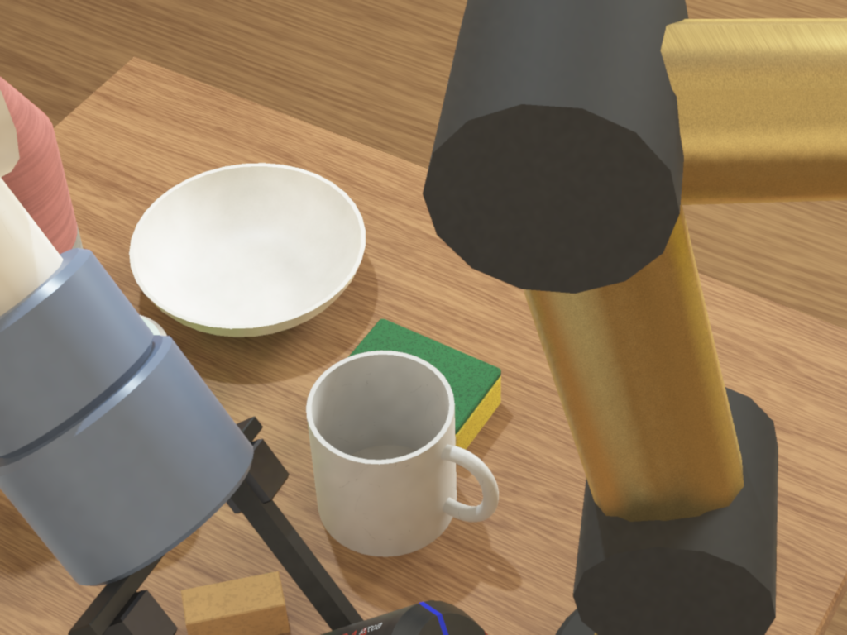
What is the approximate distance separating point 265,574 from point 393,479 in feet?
0.327

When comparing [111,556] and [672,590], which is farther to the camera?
[672,590]

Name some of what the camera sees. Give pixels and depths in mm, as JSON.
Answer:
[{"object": "bowl", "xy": [247, 249], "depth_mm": 1274}]

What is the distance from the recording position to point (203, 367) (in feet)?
3.933

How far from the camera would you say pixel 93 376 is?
55.1 centimetres

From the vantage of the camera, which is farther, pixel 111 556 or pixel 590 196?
pixel 590 196

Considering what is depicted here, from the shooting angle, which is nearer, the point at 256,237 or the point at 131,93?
the point at 256,237

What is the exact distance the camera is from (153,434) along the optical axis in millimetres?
556

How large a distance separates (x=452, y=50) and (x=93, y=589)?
1.768 m

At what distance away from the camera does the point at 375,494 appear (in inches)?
40.78

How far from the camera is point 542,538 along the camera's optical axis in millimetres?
1090

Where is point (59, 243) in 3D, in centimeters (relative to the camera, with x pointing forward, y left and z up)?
(104.6, 22.4, 4.6)

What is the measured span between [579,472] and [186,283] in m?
0.330

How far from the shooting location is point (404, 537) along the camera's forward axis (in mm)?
1072

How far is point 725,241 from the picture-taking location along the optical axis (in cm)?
240.0

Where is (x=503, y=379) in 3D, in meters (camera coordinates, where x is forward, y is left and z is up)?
(1.183, -0.056, -0.044)

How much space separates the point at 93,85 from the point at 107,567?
220.3cm

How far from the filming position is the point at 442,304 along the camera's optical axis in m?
1.234
